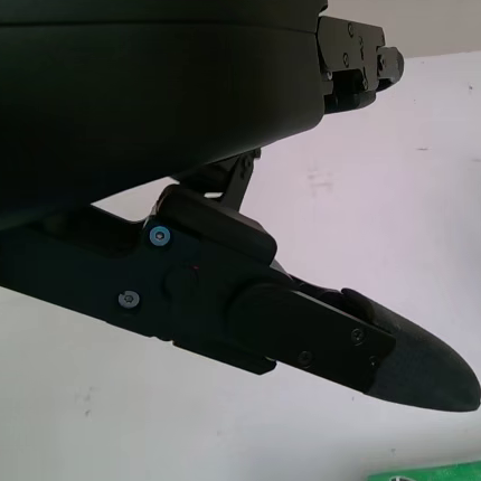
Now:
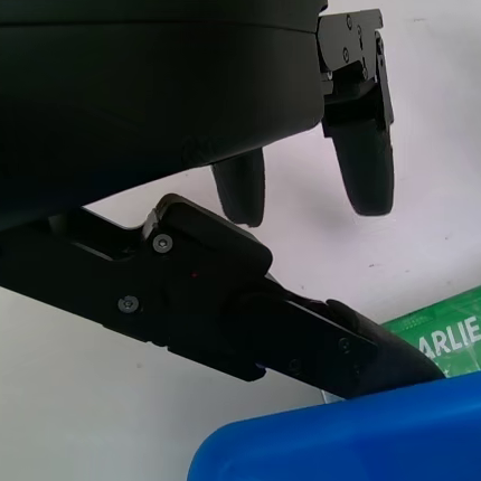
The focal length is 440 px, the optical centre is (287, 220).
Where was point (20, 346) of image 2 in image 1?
[124, 394]
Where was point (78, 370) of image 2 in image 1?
[171, 429]
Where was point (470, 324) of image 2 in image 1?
out of view
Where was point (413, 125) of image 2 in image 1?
[461, 287]
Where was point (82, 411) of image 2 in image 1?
[171, 464]
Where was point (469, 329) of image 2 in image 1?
out of view
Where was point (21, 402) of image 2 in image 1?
[123, 443]
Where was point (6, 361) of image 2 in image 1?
[111, 404]
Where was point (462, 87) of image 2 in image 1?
out of view
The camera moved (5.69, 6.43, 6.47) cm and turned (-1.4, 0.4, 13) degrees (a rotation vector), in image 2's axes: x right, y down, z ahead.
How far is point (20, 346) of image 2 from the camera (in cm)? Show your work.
Match in image 1: (124, 394)
Lens distortion: small
With the camera's turn undone = (124, 394) rotated by (1.4, -0.4, -13) degrees = (164, 414)
Parallax in x = 164 - 20 = 144 px
Pixels from centre = 164 - 287 = -123 px
Depth = (focal length * move right - pixels from centre * move ahead) / parallax = (440 * 5.69 - (-123) * 6.47) / 144 = (2503.6 - (-795.81)) / 144 = 3299.41 / 144 = 22.9 cm
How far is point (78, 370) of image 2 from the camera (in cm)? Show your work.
Match in image 1: (171, 429)
Lens distortion: small
With the camera's turn undone = (171, 429) rotated by (1.4, -0.4, -13) degrees = (217, 437)
Parallax in x = 217 - 78 = 139 px
Pixels from centre = 217 - 287 = -70 px
Depth = (focal length * move right - pixels from centre * move ahead) / parallax = (440 * 5.69 - (-70) * 6.47) / 139 = (2503.6 - (-452.9)) / 139 = 2956.5 / 139 = 21.3 cm
